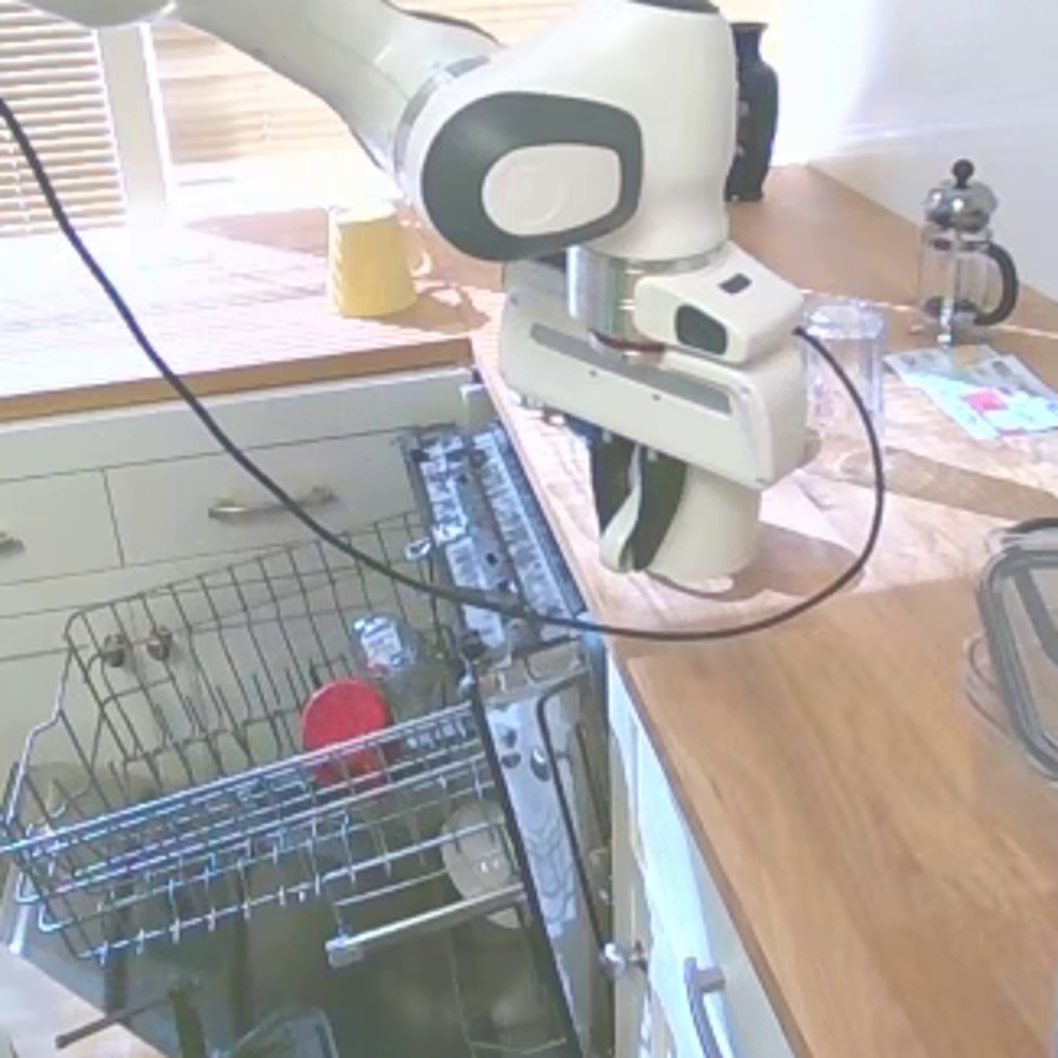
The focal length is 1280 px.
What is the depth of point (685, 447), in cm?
71.1
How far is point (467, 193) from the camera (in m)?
0.60
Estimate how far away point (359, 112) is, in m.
0.69
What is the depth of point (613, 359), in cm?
72.8
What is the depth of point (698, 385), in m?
0.69
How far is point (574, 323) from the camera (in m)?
0.73
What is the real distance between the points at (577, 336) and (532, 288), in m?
0.04
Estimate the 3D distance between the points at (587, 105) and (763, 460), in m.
0.21
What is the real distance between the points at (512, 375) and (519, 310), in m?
0.05
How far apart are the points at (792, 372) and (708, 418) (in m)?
0.05
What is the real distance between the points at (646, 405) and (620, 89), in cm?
18.8
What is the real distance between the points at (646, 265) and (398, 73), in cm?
16.2
